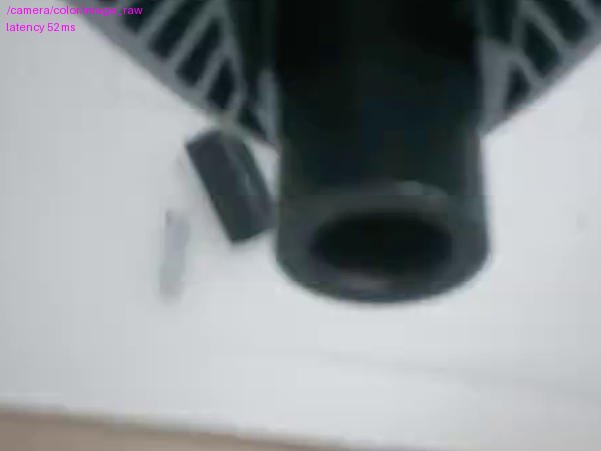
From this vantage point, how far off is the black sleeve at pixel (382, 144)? About 7.7cm.
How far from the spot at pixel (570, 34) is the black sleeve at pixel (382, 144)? About 2.6cm.
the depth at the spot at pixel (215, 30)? About 8.0cm.
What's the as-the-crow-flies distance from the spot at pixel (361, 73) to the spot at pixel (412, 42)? About 0.8cm.
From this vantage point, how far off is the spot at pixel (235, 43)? About 8.0cm.
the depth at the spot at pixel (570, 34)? About 7.1cm.
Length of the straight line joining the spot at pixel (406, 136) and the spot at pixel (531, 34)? About 2.0cm.
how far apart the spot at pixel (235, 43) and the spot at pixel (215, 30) About 0.3cm.
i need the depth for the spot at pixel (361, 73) About 8.1cm.
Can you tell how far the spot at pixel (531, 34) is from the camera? About 7.5cm.
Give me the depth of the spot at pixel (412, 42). About 8.1cm.
